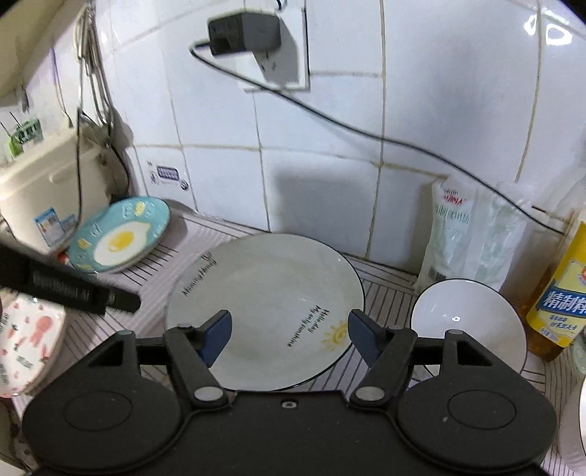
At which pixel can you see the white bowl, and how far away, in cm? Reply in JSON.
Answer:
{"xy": [469, 322], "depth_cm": 21.6}

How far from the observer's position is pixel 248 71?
27.2 cm

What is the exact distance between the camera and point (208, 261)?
1.060 feet

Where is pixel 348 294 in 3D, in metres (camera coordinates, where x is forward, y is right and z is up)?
(0.270, 0.061, -0.043)

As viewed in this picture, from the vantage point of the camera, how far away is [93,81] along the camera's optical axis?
1.186ft

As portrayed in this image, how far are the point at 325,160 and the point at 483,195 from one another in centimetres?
18.3

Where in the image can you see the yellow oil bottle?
(560, 296)

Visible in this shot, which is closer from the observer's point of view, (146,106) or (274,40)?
(274,40)

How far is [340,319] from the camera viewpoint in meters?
0.246

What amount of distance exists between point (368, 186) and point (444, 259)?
0.121 meters

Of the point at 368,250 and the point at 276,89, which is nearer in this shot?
the point at 276,89

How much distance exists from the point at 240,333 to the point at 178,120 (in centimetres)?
33.4

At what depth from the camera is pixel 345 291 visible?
0.274m

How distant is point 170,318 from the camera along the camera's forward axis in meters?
0.259

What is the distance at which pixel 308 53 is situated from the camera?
232 millimetres

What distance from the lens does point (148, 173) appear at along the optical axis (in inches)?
18.49

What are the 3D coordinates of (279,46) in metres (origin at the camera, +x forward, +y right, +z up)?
(0.229, -0.009, 0.223)

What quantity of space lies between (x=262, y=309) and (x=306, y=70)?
0.861ft

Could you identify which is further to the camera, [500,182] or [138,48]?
[138,48]
